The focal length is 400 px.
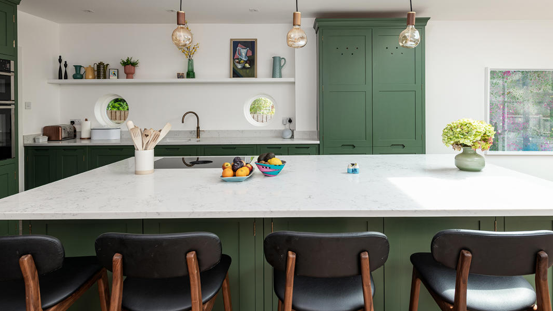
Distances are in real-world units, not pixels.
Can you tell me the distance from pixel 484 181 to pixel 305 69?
11.3 ft

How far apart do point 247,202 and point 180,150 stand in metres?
3.38

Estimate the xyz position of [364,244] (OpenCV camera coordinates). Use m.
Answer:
(0.31, 0.31, 1.40)

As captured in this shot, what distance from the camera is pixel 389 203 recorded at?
5.72ft

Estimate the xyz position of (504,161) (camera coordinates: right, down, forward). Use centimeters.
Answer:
(322, 8, 563)

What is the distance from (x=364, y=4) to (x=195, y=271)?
163 inches

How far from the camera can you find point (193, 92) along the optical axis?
5566 millimetres

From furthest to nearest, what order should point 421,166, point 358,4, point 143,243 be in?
1. point 358,4
2. point 421,166
3. point 143,243

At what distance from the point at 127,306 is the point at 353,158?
7.51 feet

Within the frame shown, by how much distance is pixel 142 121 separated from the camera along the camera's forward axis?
5.60 metres

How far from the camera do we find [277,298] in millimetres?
2026

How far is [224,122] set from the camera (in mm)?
5603

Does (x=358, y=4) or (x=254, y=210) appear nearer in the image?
(x=254, y=210)

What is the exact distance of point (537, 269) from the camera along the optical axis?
143cm

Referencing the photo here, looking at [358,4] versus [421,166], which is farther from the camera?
[358,4]

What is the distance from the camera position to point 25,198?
1.85m

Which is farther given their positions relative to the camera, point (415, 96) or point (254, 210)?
point (415, 96)

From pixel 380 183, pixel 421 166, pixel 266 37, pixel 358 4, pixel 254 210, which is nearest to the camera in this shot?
pixel 254 210

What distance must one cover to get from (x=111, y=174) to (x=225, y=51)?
336 cm

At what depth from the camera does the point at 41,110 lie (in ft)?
16.8

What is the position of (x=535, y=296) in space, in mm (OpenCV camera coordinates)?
(1013, 550, 1567)

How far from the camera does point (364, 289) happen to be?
57.7 inches

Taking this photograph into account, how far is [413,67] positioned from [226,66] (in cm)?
247
